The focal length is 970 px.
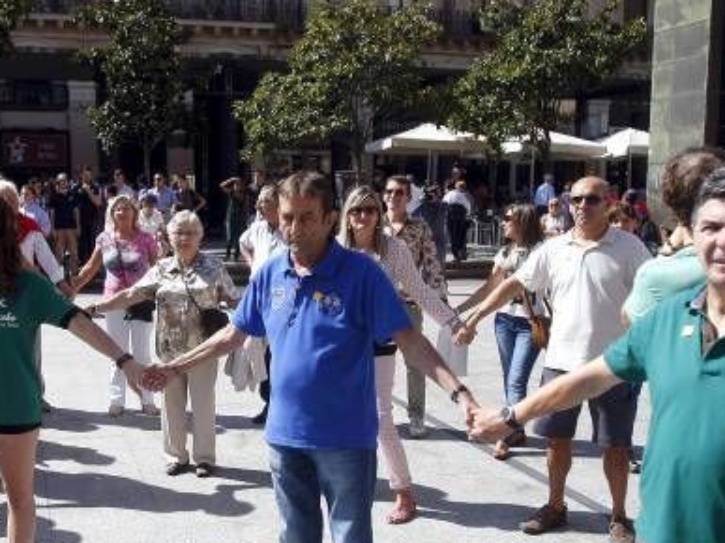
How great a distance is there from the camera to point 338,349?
10.9 ft

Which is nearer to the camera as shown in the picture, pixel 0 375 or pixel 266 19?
pixel 0 375

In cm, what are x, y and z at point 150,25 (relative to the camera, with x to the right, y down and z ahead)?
(-543, -627, 2482)

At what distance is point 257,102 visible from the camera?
2396 cm

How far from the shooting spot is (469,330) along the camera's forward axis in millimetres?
4911

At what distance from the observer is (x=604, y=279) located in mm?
4909

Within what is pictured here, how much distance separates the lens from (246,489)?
5.74m

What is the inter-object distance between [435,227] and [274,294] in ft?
41.3

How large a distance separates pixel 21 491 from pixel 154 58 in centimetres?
2226

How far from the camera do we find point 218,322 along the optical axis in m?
6.07

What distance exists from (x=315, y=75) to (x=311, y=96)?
1.84 ft

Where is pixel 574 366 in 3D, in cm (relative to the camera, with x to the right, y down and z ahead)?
(103, 47, 486)

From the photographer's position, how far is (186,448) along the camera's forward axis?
6.10 meters

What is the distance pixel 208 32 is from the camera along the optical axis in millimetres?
30214

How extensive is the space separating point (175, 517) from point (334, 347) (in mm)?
2384

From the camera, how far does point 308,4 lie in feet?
102

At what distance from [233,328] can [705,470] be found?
1939 mm

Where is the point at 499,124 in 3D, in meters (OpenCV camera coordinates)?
(3.11, -3.37, 23.27)

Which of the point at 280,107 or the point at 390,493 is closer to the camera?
the point at 390,493

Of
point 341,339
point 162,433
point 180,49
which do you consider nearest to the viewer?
point 341,339

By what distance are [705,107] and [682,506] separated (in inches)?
274

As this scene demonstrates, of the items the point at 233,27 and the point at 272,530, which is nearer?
the point at 272,530

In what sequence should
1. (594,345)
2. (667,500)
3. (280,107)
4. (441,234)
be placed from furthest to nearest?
1. (280,107)
2. (441,234)
3. (594,345)
4. (667,500)
